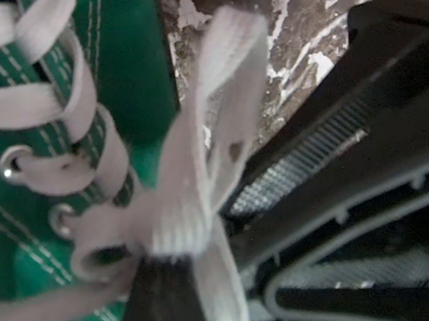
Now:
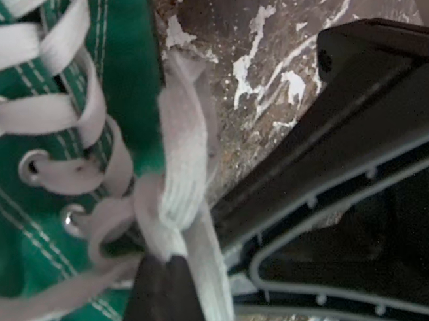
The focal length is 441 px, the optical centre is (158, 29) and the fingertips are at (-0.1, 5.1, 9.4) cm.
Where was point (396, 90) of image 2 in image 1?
out of view
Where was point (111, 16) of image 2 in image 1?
out of view
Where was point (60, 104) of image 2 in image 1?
[42, 95]
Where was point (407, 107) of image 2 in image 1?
out of view
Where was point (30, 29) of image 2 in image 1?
[2, 10]
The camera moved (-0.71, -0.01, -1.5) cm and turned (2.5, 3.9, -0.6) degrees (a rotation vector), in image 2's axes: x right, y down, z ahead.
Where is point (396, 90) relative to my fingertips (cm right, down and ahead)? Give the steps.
Match in image 1: out of view, so can't triangulate
Estimated depth ≈ 11.4 cm
Right of the camera = (x − centre x) × depth ÷ focal length = (396 − 158) × 11.4 ÷ 441 = 6.2 cm
Down from the camera = (y − centre y) × depth ÷ focal length = (90 − 29) × 11.4 ÷ 441 = 1.6 cm
From the fingertips = (right, down, depth) − fingertips = (6.2, 1.6, 11.4) − (-0.1, 5.1, 9.4) = (6.3, -3.5, 2.0) cm
Is that point where the fingertips would close? no
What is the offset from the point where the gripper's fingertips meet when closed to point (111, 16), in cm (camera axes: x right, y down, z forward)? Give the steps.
Match in image 1: out of view, so can't triangulate
Estimated depth ≈ 12.4 cm
Right of the camera = (x − centre x) × depth ÷ focal length = (111 − 158) × 12.4 ÷ 441 = -1.3 cm
Down from the camera = (y − centre y) × depth ÷ focal length = (16 − 29) × 12.4 ÷ 441 = -0.4 cm
From the fingertips = (right, down, depth) − fingertips = (-1.3, -0.4, 12.4) − (-0.1, 5.1, 9.4) = (-1.2, -5.5, 3.0) cm
Is that point where the fingertips would close? no
